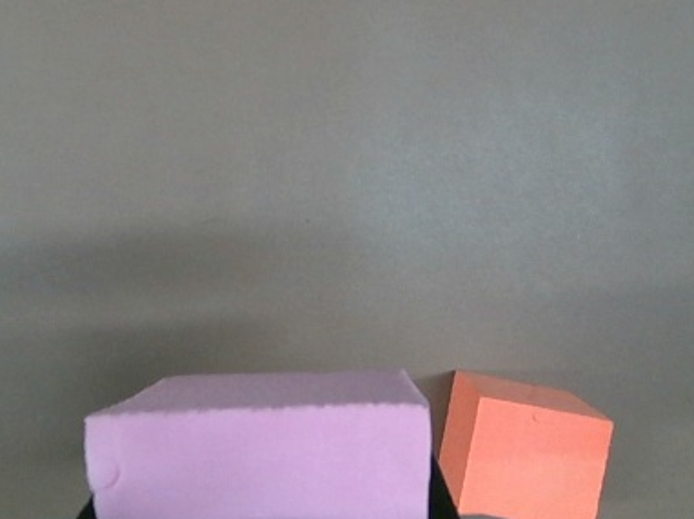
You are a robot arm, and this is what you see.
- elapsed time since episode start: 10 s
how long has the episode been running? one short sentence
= The episode has been running for 10 s.
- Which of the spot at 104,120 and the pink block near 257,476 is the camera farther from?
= spot at 104,120
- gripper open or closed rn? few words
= looks closed on a block
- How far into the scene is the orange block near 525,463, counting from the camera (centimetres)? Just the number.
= 32.1
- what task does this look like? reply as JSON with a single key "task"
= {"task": "picking up or placing colored blocks"}
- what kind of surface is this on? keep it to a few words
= plain grey, smooth surface
